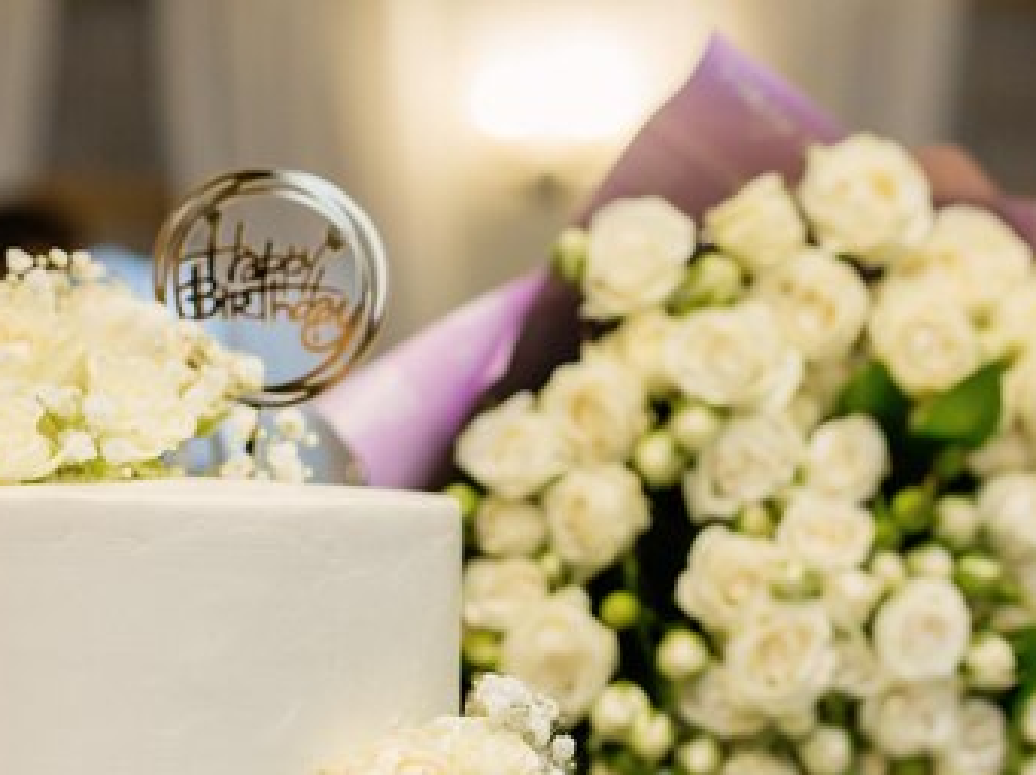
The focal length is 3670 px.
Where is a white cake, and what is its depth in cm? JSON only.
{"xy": [110, 749], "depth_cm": 104.2}
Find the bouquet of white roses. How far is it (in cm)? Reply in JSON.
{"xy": [876, 591], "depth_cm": 128.4}
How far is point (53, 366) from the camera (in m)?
1.09
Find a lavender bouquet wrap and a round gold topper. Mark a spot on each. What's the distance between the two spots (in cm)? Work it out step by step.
Lavender bouquet wrap: at (715, 168), depth ≈ 136.7 cm
Round gold topper: at (277, 275), depth ≈ 116.5 cm
Difference across the image ≈ 16.1 cm
Depth difference = 136.7 - 116.5 = 20.2 cm
Distance = √(difference across the image² + depth difference²) = √(16.1² + 20.2²) = 25.8 cm
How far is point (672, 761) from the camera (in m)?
1.30
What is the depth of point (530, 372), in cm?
135.5
